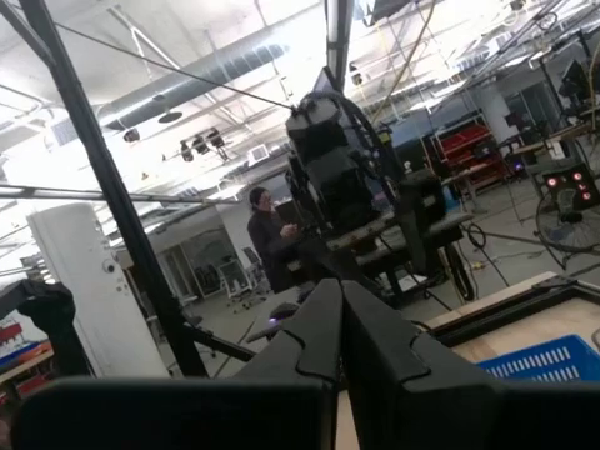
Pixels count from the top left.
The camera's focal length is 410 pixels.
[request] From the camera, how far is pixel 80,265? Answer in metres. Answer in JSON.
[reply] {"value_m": 3.647}
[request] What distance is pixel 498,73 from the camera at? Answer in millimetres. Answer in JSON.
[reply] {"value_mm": 4440}
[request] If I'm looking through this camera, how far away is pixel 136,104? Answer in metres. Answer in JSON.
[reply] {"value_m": 3.540}
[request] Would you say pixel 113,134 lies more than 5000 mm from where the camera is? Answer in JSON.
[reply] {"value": false}
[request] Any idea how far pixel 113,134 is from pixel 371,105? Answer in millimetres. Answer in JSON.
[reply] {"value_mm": 2756}
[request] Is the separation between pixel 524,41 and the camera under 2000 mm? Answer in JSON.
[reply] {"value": false}
